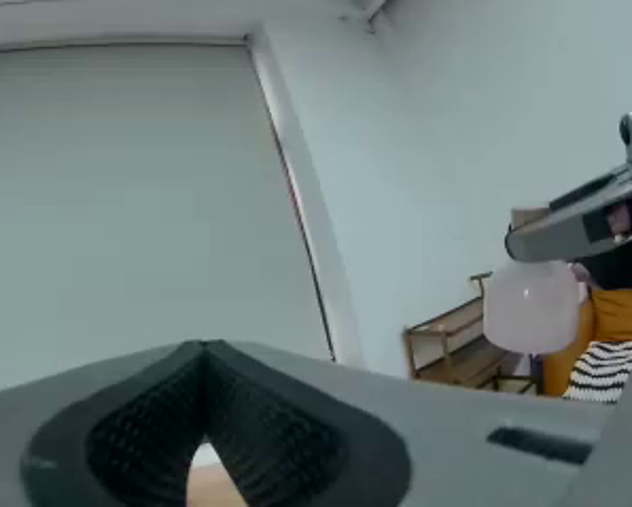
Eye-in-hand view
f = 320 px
| sensor-to-spot at (408,232) distance | 1.94 m. |
| depth at the spot at (92,238) | 1.18 m. |
| direct distance the spot at (338,312)–the spot at (285,340) | 0.30 m. |
| point-to-point distance the spot at (198,96)–the spot at (408,232) | 1.45 m. |
| the spot at (198,96) vs the spot at (138,179) nearer | The spot at (138,179). |
| the spot at (348,295) depth estimate | 1.64 m. |
| the spot at (285,340) depth | 1.63 m. |
